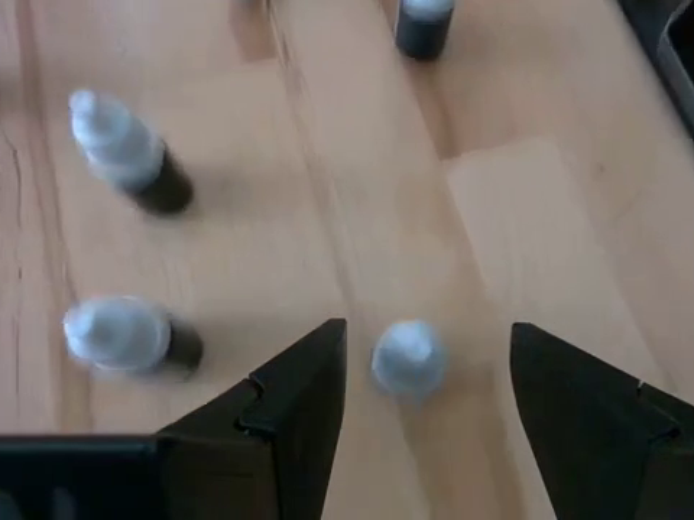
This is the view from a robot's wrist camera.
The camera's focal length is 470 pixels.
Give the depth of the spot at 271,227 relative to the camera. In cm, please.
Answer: about 16.0 cm
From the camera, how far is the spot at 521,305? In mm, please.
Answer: about 149 mm
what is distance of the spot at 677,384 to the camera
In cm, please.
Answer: about 13.9 cm
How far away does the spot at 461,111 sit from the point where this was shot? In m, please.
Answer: about 0.168 m
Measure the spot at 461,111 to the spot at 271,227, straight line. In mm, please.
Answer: about 80 mm
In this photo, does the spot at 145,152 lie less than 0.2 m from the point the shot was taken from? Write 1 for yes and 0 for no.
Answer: 1
